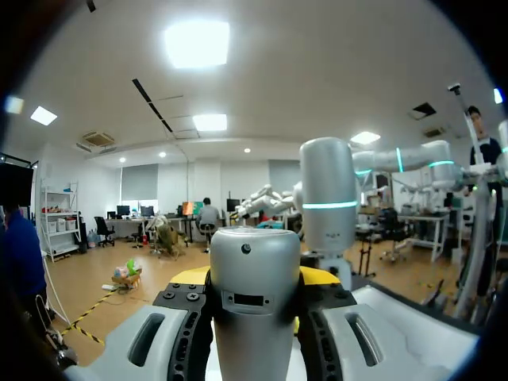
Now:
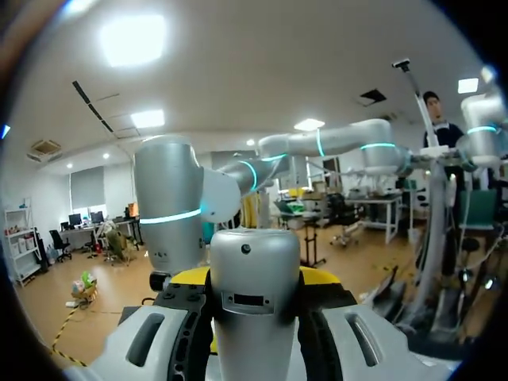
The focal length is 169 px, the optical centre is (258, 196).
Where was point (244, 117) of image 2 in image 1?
[305, 127]
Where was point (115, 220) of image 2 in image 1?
[167, 215]
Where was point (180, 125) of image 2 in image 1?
[241, 131]
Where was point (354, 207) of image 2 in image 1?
[405, 223]
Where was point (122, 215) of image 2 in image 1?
[174, 212]
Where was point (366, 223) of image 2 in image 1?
[414, 241]
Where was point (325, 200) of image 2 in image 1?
[377, 215]
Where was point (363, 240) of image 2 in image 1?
[410, 257]
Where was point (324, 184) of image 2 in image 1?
[378, 199]
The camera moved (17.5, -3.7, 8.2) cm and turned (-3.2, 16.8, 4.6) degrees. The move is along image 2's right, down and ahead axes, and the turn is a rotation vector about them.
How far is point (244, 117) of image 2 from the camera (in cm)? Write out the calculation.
Same point in image 1: (305, 127)
Lens distortion: too large to triangulate
Depth by eye ≈ 321.3 cm
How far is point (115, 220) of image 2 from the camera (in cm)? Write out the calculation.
Same point in image 1: (167, 215)
Lens distortion: too large to triangulate
Depth by eye ≈ 331.2 cm
